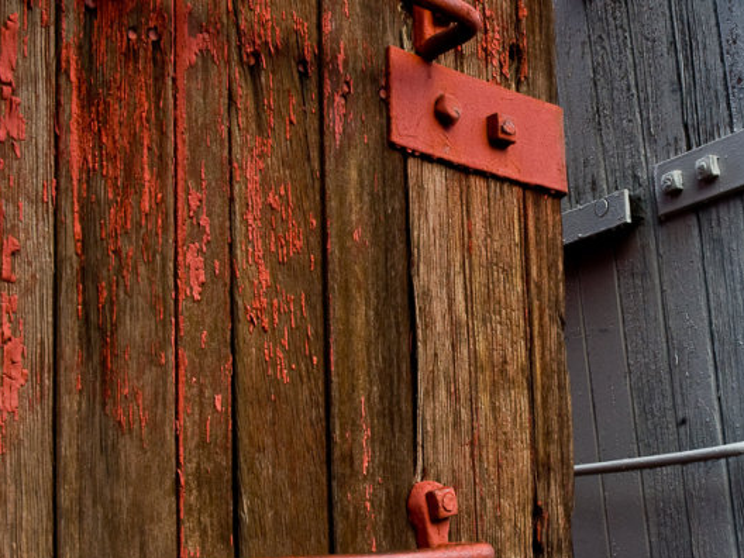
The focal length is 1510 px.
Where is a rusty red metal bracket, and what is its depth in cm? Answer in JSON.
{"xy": [474, 123], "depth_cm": 142.3}
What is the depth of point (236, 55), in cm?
129.7
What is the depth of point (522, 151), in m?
1.449
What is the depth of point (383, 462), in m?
1.335
